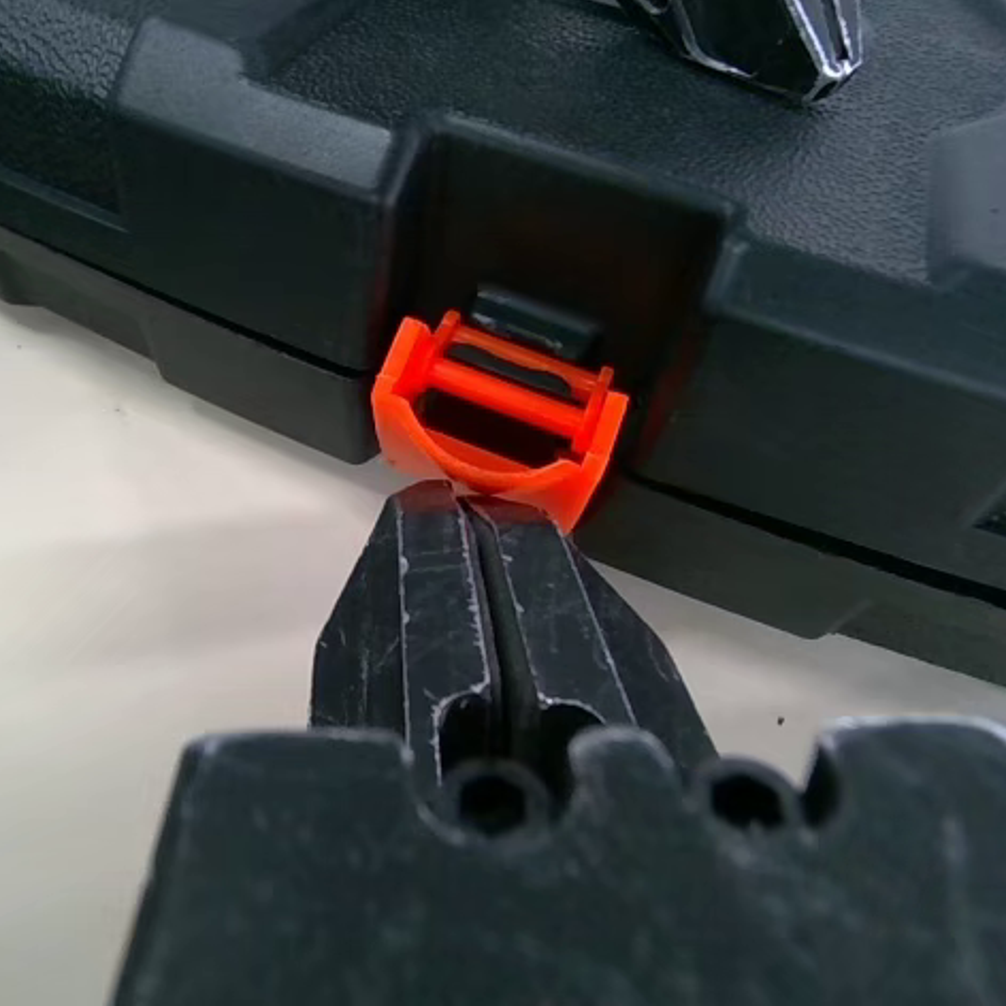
Prompt: I'm curious how wide the orange latch seen at <444, 361> is. Answer in centimeters. A rough figure will do.
Response: Side to side, the width of the orange latch seen at <444, 361> is about 2 centimeters.

Prompt: Estimate the physical length of the orange latch seen at <444, 361> from the picture. Answer in centimeters. A rough figure will do.
Response: The true length of the orange latch seen at <444, 361>, not its pixel size, is 3 centimeters.

